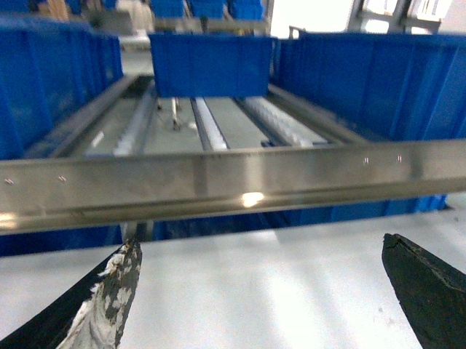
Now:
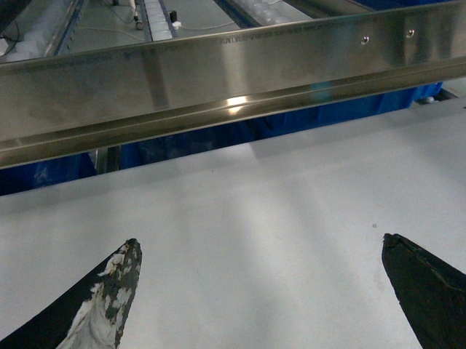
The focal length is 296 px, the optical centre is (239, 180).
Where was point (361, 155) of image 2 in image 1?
[368, 248]
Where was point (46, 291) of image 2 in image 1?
hidden
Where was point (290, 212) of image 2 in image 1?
[306, 289]
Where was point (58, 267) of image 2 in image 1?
hidden
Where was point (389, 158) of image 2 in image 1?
hidden
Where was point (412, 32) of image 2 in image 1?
[400, 158]
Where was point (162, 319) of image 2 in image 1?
out of view
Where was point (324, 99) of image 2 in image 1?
[336, 200]
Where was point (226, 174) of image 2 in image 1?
[254, 252]
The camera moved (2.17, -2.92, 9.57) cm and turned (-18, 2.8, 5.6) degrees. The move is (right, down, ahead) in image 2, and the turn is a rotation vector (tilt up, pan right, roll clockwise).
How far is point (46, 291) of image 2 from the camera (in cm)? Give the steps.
Match in image 1: hidden, so can't triangulate
Estimated depth ≈ 29.3 cm
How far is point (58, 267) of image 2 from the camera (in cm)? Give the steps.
Match in image 1: hidden, so can't triangulate
Estimated depth ≈ 30.8 cm
